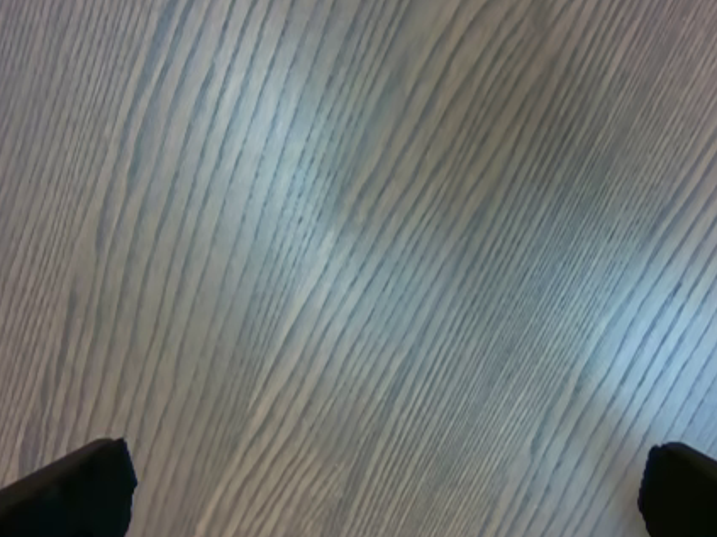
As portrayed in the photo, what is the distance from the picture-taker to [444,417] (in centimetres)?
33.1

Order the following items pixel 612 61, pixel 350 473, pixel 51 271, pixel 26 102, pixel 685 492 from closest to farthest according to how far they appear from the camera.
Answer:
pixel 685 492 < pixel 612 61 < pixel 26 102 < pixel 51 271 < pixel 350 473

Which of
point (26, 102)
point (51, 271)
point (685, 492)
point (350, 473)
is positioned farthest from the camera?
point (350, 473)

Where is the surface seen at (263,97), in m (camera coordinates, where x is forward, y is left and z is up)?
(0.291, 0.049, 0.090)

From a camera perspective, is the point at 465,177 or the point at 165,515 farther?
the point at 165,515

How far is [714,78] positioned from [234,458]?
348mm

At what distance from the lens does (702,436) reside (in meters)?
0.325

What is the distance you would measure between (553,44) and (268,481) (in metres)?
0.303

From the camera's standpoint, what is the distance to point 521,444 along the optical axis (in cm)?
33.3

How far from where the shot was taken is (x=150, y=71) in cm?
29.1

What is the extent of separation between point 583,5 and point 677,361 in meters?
0.207

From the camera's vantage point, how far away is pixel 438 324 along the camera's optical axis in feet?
1.039

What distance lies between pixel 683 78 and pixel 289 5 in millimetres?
208

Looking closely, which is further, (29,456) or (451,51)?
(29,456)

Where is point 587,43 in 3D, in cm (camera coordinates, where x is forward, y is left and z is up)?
(27.6, -11.8, 11.6)

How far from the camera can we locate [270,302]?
0.319m

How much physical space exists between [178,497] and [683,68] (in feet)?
1.266

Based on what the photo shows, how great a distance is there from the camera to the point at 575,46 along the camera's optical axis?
27.7 centimetres

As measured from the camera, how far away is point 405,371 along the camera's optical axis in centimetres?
32.5

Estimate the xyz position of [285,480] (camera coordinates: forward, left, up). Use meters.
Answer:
(0.347, 0.045, -0.133)

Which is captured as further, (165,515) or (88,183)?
(165,515)

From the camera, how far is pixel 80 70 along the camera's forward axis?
0.962 feet

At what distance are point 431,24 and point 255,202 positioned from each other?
5.18 inches
